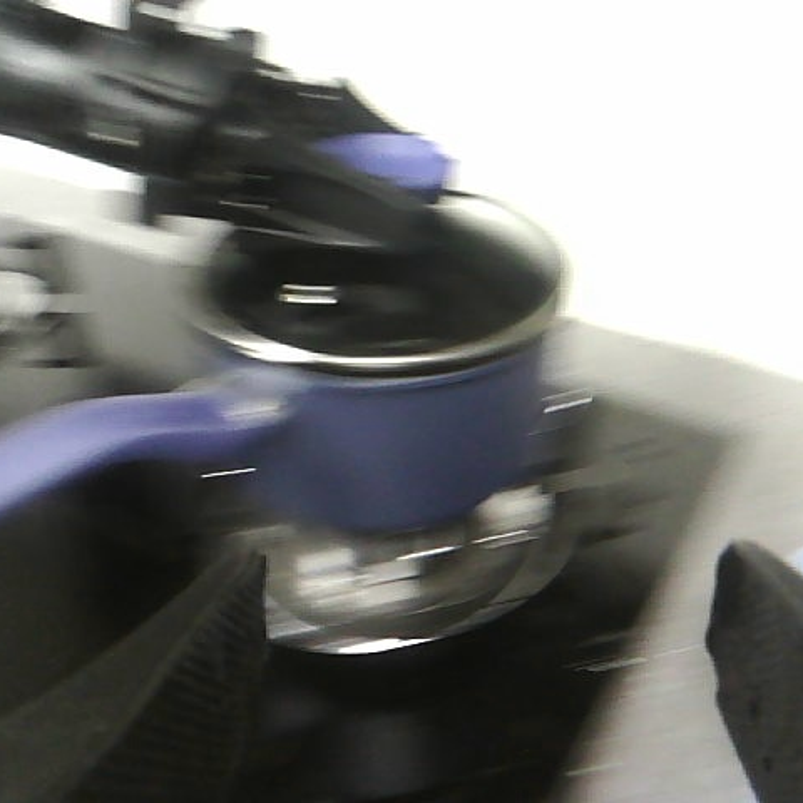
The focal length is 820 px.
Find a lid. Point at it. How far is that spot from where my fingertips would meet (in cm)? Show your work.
Where the fingertips would meet: pixel (499, 606), depth ≈ 11.7 cm
Lid: pixel (281, 296), depth ≈ 32.5 cm
Ahead = object depth - fingertip depth = 32.5 - 11.7 = 20.8 cm
Right of the fingertips ≈ -8.5 cm
Down from the fingertips ≈ -6.6 cm
Straight-line distance = √(ahead² + right² + down²) = √(20.8² + (-8.5)² + (-6.6)²) = 23.4 cm
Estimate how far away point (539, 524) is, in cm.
42.9
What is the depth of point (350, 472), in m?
0.314
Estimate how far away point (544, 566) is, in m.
0.409
